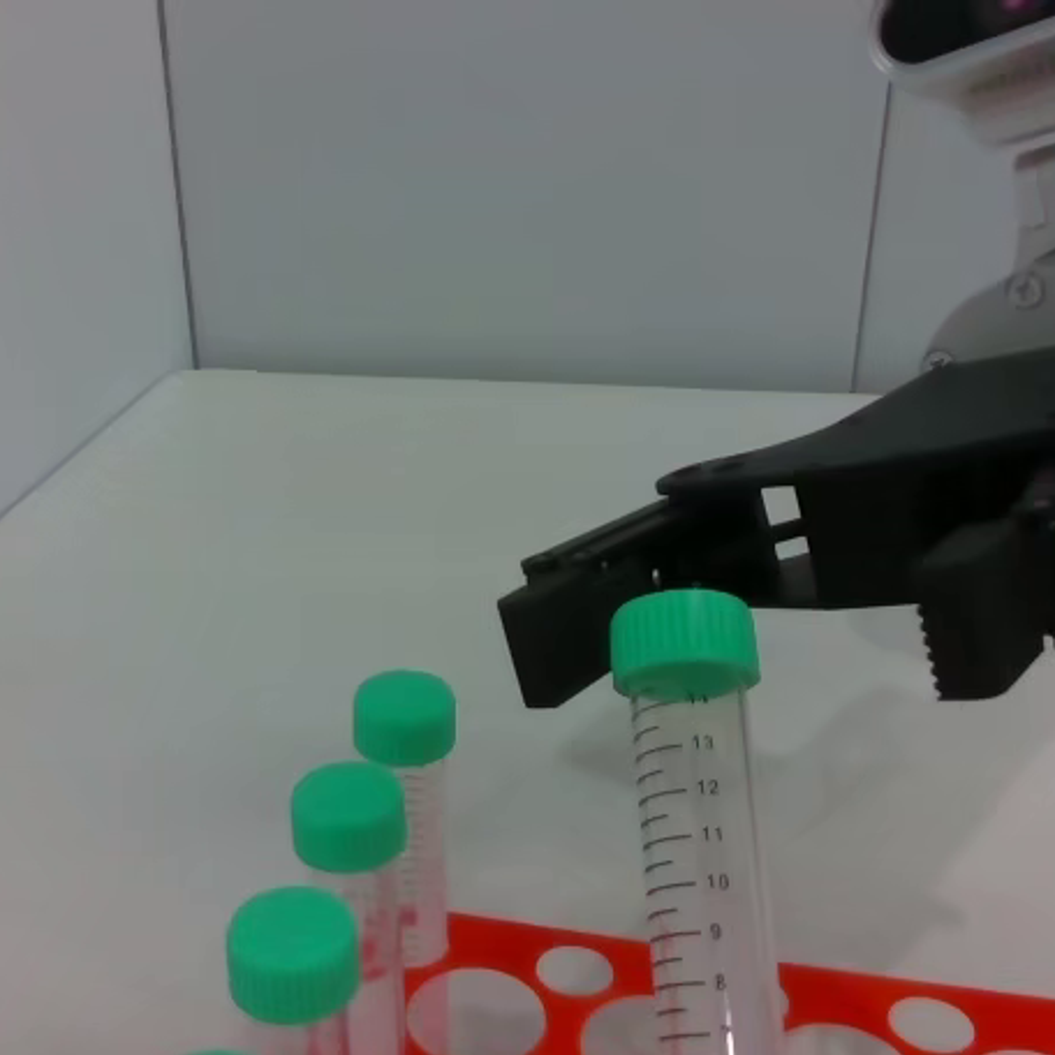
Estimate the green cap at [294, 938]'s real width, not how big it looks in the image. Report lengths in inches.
0.8 in
